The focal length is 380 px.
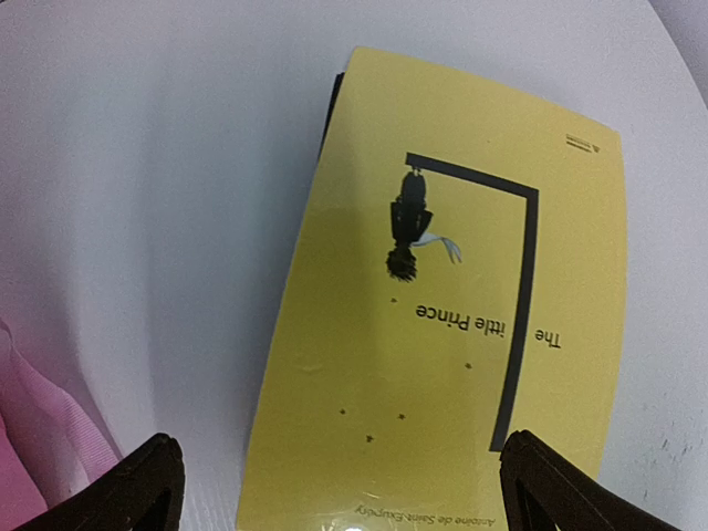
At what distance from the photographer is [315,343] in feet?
0.43

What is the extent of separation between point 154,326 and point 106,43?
190 millimetres

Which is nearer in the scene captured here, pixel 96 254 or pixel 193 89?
pixel 96 254

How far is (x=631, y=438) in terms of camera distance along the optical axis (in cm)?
16.0

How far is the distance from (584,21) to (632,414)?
0.29 m

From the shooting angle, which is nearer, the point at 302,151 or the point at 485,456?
the point at 485,456

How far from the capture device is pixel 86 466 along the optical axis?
13.7 cm

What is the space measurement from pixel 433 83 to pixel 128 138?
157 mm

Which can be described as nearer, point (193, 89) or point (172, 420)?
point (172, 420)

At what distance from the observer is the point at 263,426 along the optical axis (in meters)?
0.12

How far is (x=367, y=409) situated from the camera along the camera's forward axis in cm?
12.8

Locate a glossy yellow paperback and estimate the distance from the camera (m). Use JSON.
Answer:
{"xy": [454, 332], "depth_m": 0.135}

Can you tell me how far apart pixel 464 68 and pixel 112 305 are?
0.748 ft

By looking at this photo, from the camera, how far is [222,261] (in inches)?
6.47

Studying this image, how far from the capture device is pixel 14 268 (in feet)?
0.51

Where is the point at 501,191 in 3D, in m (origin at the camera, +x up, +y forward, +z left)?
(0.031, 0.149, -0.065)

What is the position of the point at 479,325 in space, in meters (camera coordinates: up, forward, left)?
(-0.022, 0.136, -0.050)

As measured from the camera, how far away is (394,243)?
0.14 m
